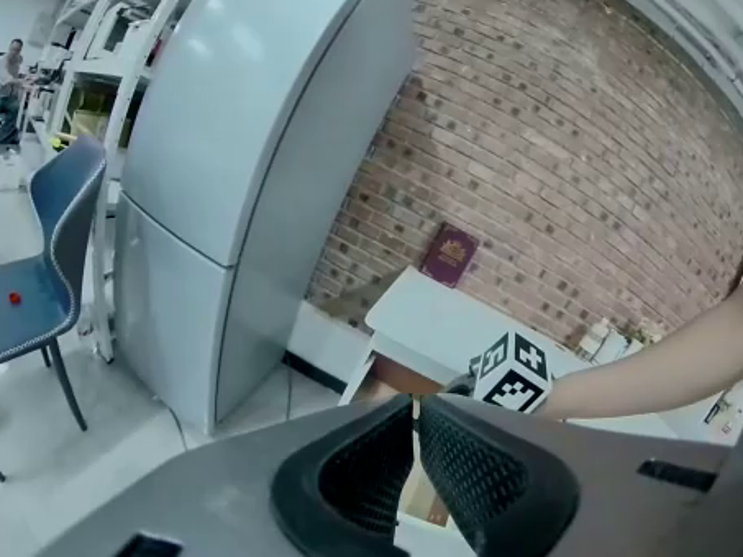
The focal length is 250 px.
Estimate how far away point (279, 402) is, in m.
0.917
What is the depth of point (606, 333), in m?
0.894
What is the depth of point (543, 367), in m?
0.257
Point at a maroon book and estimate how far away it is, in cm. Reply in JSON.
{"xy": [450, 249], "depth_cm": 94.2}
